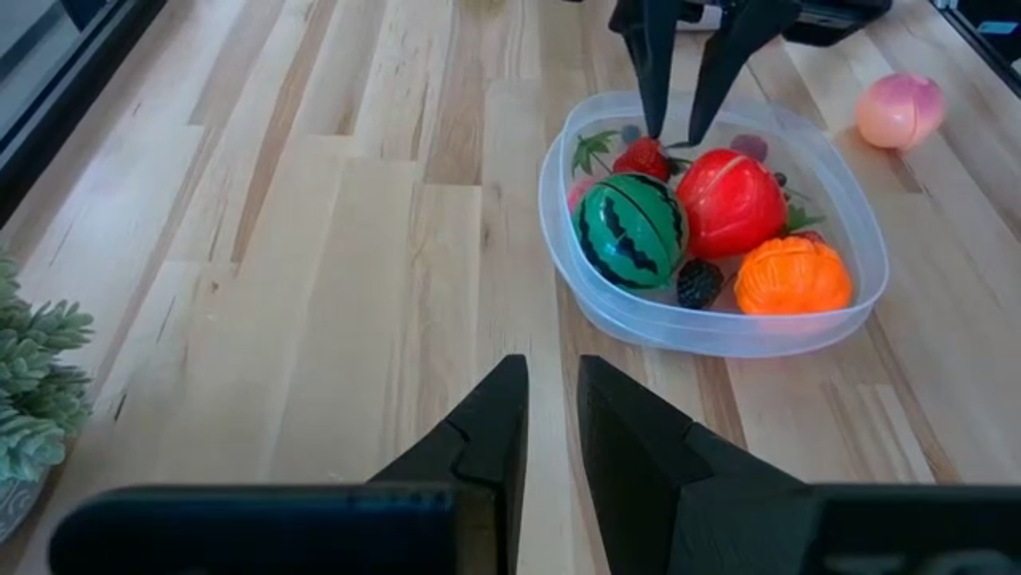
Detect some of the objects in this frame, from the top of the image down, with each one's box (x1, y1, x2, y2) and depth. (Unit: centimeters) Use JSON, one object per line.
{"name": "pink toy peach", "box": [857, 73, 946, 150], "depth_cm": 35.2}
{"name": "red toy tomato", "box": [676, 149, 786, 259], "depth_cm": 25.4}
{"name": "green toy watermelon", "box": [573, 172, 689, 289], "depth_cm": 23.9}
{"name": "orange toy pumpkin", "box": [735, 236, 853, 315], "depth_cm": 24.2}
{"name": "green potted plant", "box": [0, 256, 93, 541], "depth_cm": 18.1}

